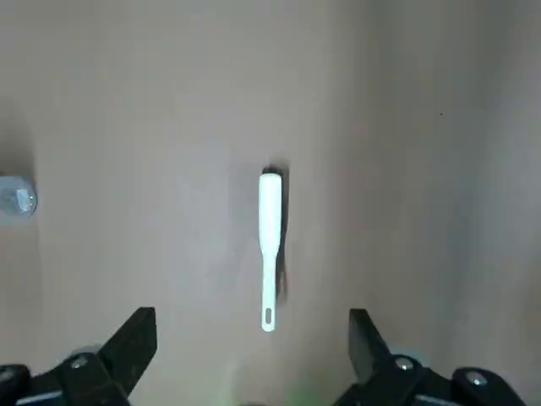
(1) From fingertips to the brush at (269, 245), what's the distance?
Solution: 42.3cm
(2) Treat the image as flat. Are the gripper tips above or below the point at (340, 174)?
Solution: below
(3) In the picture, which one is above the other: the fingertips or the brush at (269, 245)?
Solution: the brush at (269, 245)
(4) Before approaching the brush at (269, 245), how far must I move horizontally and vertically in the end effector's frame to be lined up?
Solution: 0.4cm left; 7.0cm down
